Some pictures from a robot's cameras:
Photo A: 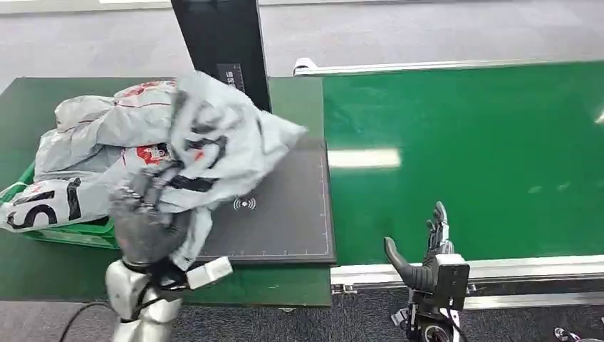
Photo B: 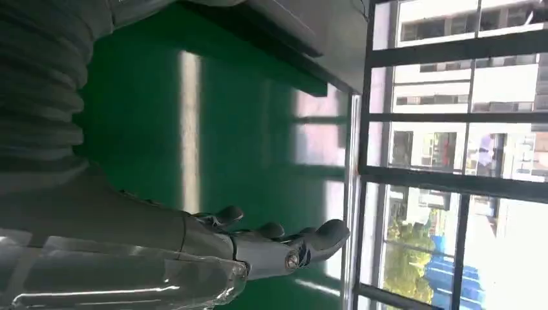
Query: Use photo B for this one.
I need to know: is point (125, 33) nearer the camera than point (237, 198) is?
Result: yes
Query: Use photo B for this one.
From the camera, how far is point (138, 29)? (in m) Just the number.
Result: 0.265
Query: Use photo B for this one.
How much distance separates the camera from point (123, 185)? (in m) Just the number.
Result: 0.265
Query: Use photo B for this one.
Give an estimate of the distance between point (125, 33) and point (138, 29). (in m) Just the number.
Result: 0.015
